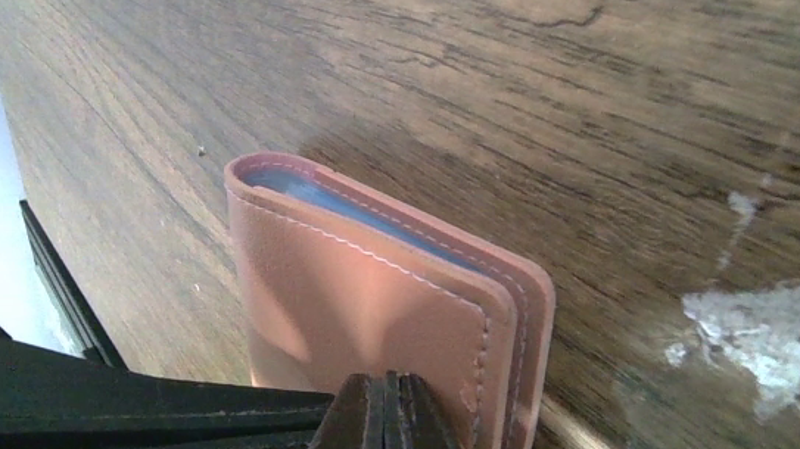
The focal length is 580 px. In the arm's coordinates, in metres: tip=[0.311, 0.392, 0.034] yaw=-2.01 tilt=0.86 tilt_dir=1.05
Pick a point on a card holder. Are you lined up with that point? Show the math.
Card holder: at (358, 281)
Where the gripper would land if lowered straight down: (392, 402)
Error right in the image ~ -0.008 m
Error up in the image ~ 0.020 m
Image right, in the arm's axes = (cos(yaw), sin(yaw)) = (cos(-2.01), sin(-2.01)) = (-0.425, -0.905)
Image up, in the arm's axes = (-sin(yaw), cos(yaw)) = (0.905, -0.425)
Move = error right * image right + error up * image up = -0.008 * (-0.425, -0.905) + 0.020 * (0.905, -0.425) = (0.022, -0.001) m
Goal = tip + move = (0.311, 0.392) + (0.022, -0.001) = (0.333, 0.391) m
Length of the move = sqrt(0.022**2 + (-0.001)**2) = 0.022 m
Lined up (within 0.02 m)? 0.022 >= 0.02, so no
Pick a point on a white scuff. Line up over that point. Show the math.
White scuff: at (775, 333)
Where the gripper would land if lowered straight down: (392, 402)
Error right in the image ~ 0.045 m
Error up in the image ~ 0.030 m
Image right, in the arm's axes = (cos(yaw), sin(yaw)) = (cos(-2.01), sin(-2.01)) = (-0.425, -0.905)
Image up, in the arm's axes = (-sin(yaw), cos(yaw)) = (0.905, -0.425)
Move = error right * image right + error up * image up = 0.045 * (-0.425, -0.905) + 0.030 * (0.905, -0.425) = (0.008, -0.053) m
Goal = tip + move = (0.311, 0.392) + (0.008, -0.053) = (0.319, 0.339) m
Length of the move = sqrt(0.008**2 + (-0.053)**2) = 0.054 m
Lined up before moving (within 0.02 m)? 0.054 >= 0.02, so no
